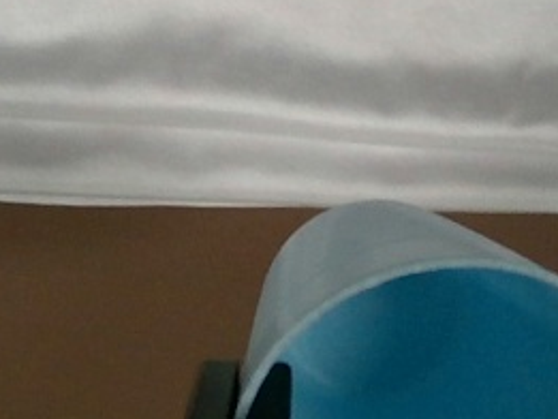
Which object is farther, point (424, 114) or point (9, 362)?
point (9, 362)

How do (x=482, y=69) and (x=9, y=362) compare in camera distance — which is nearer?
(x=482, y=69)

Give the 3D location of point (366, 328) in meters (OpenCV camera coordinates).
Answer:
(0.023, 0.031, 0.224)

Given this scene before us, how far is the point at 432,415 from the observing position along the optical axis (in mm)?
217

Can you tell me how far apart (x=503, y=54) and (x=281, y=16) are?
0.099 m

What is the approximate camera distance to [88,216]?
0.372 metres

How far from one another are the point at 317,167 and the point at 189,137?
0.057 metres

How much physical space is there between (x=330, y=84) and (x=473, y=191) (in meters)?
0.082

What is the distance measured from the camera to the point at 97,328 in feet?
1.282

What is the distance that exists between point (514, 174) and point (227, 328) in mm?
149

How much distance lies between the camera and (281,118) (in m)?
0.354

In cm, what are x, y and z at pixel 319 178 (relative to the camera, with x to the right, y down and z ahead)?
(1.8, -1.4, 36.5)

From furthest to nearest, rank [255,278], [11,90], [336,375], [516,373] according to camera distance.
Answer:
[255,278]
[11,90]
[336,375]
[516,373]

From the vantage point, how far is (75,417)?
0.406 meters

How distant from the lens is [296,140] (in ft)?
1.174

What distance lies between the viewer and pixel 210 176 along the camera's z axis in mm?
361

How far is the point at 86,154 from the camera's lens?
1.160 ft
